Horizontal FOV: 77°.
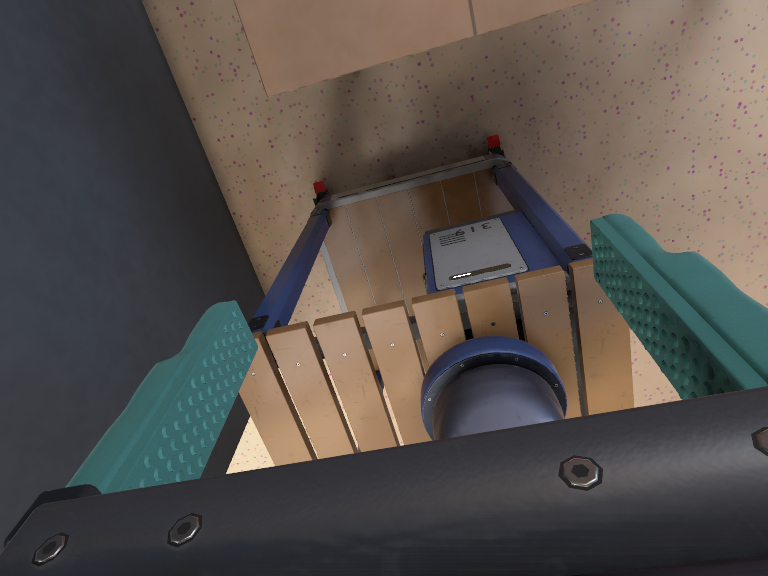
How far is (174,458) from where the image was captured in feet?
0.363

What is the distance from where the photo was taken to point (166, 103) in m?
1.242

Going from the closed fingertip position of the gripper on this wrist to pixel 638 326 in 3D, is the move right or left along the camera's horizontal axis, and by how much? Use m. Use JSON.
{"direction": "right", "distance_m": 0.053}

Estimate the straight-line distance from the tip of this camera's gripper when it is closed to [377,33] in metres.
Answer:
0.480

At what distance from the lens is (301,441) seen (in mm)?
757

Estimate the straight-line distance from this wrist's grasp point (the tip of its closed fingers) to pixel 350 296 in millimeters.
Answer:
1258

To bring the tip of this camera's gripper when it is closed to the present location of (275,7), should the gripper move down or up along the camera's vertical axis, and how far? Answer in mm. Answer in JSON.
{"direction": "up", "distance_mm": 309}

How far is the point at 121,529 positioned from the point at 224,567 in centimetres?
2.0

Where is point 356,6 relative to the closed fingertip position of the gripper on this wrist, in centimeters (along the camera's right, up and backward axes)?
(-3.8, 30.8, -37.5)

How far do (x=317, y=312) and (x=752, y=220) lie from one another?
4.446 ft

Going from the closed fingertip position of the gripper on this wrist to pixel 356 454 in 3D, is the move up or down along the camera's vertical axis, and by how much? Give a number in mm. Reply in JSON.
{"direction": "down", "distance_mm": 23}

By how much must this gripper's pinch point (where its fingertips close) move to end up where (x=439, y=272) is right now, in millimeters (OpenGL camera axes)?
(82, 25, -629)

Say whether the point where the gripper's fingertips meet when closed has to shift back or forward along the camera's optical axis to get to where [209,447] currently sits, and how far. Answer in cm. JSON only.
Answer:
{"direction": "back", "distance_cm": 2.7}

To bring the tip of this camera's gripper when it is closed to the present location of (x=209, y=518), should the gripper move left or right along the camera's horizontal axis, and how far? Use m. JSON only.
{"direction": "left", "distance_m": 0.031}

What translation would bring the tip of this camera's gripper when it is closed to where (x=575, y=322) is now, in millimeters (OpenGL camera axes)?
(255, -47, -510)

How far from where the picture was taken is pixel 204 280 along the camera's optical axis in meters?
1.232

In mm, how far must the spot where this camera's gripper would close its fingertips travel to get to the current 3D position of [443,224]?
1169

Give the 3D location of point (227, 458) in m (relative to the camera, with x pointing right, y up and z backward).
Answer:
(-0.374, -0.407, -1.153)

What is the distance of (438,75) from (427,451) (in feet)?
4.471

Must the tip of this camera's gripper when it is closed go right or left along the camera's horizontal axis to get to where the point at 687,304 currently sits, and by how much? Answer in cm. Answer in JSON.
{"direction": "right", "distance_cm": 5.2}
